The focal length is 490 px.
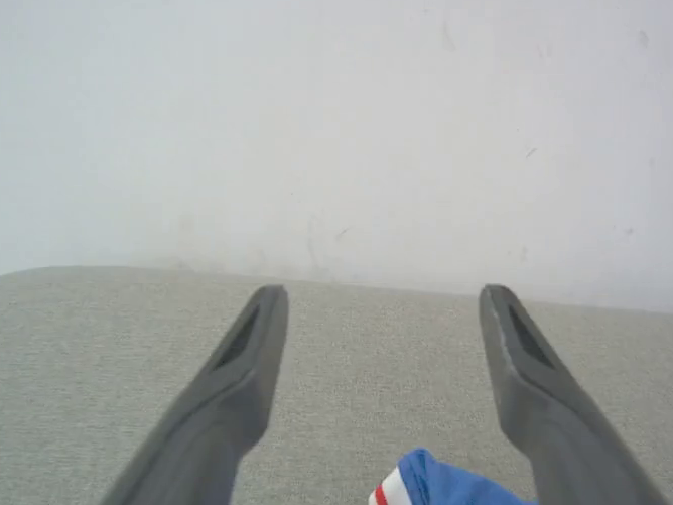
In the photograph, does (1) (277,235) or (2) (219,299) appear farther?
(1) (277,235)

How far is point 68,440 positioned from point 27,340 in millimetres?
120

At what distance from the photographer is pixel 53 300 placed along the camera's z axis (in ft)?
1.42

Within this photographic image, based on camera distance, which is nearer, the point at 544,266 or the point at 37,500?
the point at 37,500

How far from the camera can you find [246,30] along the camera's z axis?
49.7cm

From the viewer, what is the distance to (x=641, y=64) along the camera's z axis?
480mm

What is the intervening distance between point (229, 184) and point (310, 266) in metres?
0.14

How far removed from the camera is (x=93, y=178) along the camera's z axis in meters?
0.58

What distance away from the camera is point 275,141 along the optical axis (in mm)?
549

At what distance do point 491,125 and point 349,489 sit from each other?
40.5cm

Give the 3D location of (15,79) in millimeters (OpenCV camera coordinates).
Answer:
(-319, -173, 534)

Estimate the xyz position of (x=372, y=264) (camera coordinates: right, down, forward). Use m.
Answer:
(0.045, 0.015, 0.619)

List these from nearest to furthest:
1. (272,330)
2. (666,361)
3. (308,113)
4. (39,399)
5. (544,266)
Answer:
(272,330) → (39,399) → (666,361) → (308,113) → (544,266)

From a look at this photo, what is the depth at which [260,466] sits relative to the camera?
0.915 ft

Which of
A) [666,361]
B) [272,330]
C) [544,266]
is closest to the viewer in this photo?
[272,330]

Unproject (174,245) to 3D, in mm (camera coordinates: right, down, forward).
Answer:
(-191, -8, 621)

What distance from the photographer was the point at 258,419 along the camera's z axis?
84 mm

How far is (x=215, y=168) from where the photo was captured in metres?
0.57

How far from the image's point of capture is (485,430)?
1.003 ft

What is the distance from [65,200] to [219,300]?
27.8 centimetres

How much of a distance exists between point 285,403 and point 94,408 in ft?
0.38

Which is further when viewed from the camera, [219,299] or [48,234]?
[48,234]

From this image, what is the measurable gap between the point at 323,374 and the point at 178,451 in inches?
11.35
